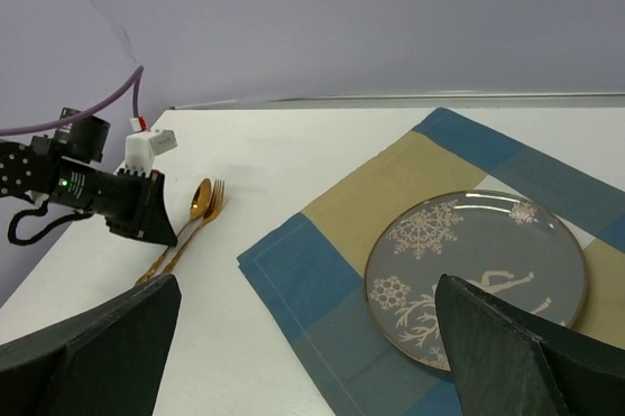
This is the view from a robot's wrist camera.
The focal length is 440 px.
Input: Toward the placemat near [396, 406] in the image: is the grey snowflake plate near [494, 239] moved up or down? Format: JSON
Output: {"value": "down"}
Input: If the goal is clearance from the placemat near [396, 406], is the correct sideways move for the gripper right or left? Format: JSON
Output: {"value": "left"}
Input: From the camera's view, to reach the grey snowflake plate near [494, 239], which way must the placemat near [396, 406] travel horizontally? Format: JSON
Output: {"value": "right"}
